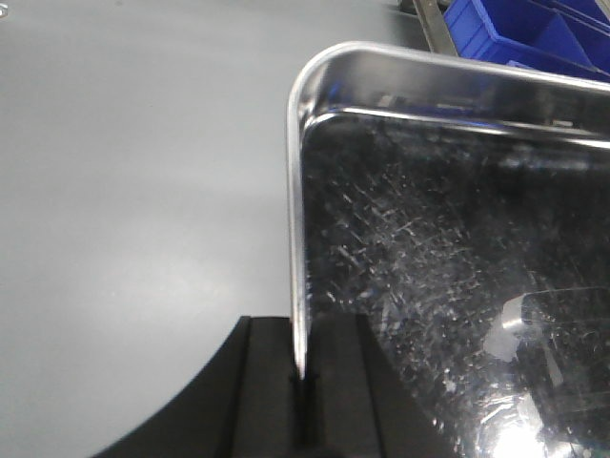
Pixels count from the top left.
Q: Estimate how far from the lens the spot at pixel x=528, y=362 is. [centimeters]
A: 22.0 centimeters
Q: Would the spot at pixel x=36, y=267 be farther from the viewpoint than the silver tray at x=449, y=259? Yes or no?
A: Yes
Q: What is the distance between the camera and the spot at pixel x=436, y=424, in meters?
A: 0.185 meters
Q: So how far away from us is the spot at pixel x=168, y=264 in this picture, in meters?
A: 1.279 meters
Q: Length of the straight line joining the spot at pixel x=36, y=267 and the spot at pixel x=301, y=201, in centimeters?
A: 118.4 centimeters
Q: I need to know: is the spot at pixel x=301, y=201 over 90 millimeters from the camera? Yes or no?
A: Yes
